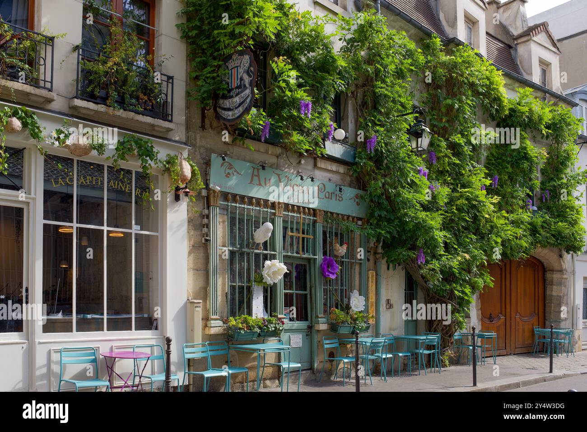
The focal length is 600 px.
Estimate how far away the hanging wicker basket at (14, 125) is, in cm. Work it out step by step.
Opposite edges: (5, 125), (22, 125)
True span: about 19.9 cm
Span in the image = 22 - 5 = 17 px
Depth = focal length * true span / span in the image = 600 * 19.9 / 17 = 702.4 cm
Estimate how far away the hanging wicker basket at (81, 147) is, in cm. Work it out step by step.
Opposite edges: (67, 147), (92, 147)
True span: about 32.6 cm
Span in the image = 92 - 67 = 25 px
Depth = focal length * true span / span in the image = 600 * 32.6 / 25 = 782.4 cm
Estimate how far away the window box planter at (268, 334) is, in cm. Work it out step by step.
Opposite edges: (258, 334), (281, 333)
True span: about 37.6 cm
Span in the image = sqrt((281 - 258)^2 + (334 - 333)^2) = 23 px
Depth = focal length * true span / span in the image = 600 * 37.6 / 23 = 980.9 cm
